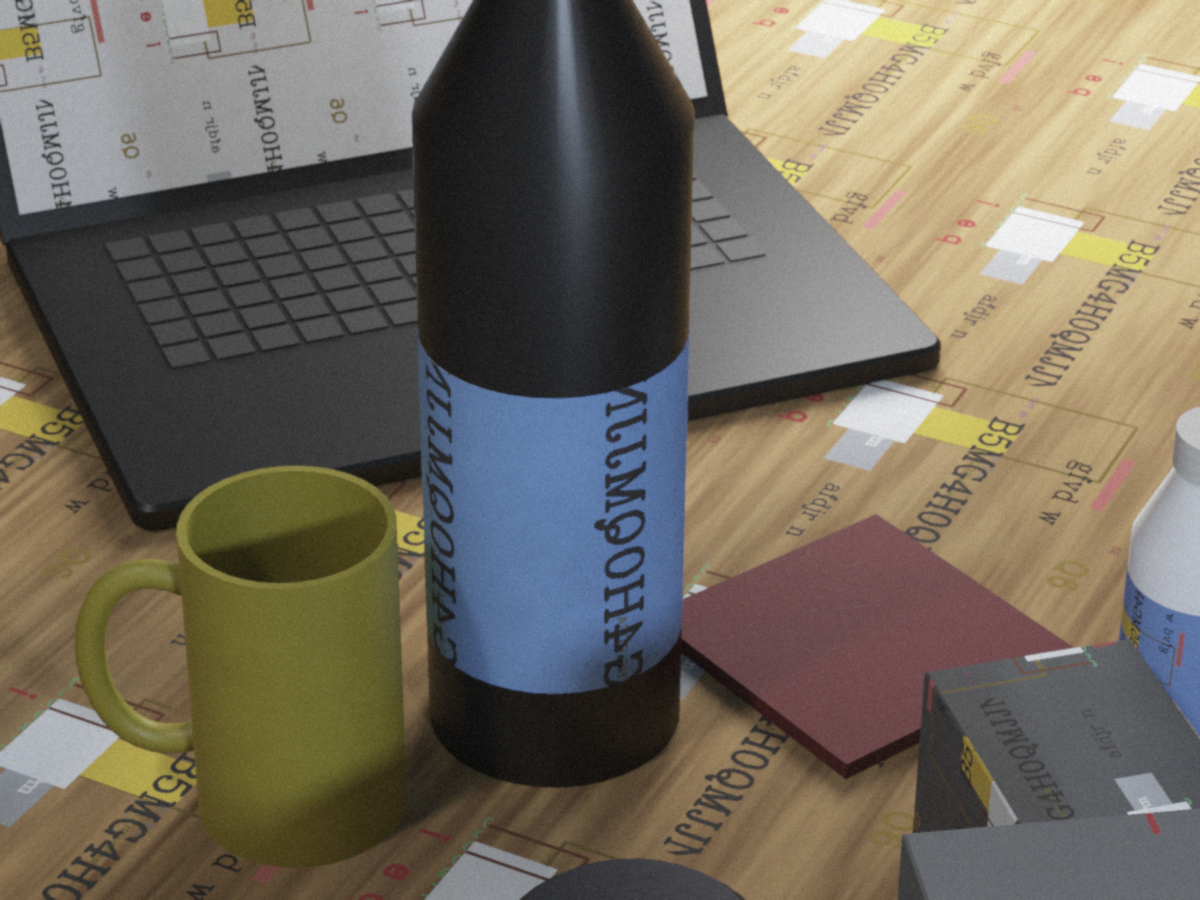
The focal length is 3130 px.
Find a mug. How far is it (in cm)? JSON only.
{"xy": [277, 663], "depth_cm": 98.0}
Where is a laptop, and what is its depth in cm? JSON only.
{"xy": [289, 236], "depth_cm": 135.9}
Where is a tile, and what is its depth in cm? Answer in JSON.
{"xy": [851, 639], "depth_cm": 112.2}
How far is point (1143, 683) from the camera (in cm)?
98.9
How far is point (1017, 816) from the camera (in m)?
0.933
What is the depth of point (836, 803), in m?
1.054
